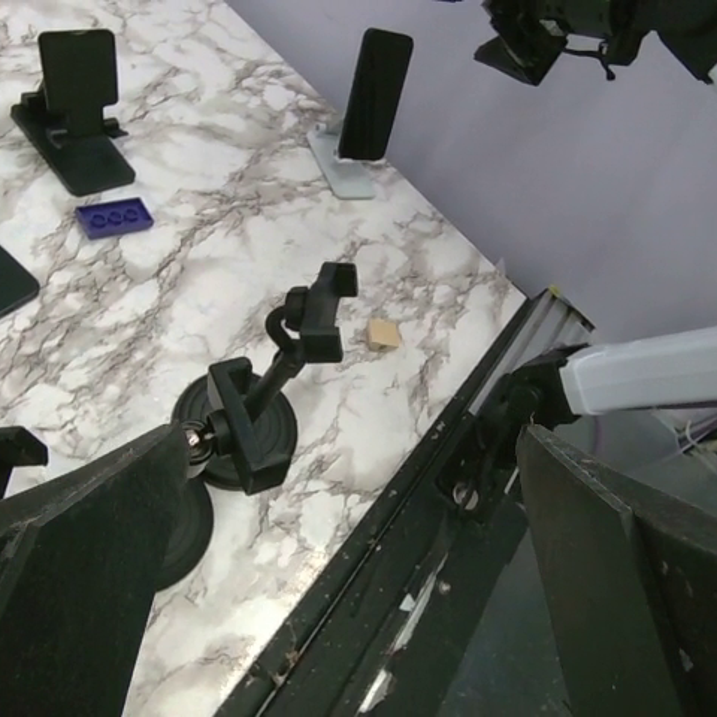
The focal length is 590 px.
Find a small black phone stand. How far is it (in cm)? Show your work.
Position in the image: (61, 120)
Edge pixels: (55, 32), (80, 194)
Apparent size = √((80 − 55)² + (194 − 32)²) = 164 px
Actual size ≈ 13.9 cm
Distance from the camera = focal length × actual size / apparent size = 590 × 13.9 / 164 = 50.0 cm
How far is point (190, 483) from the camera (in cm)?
47.1
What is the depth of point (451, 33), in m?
0.733
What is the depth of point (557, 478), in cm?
11.7
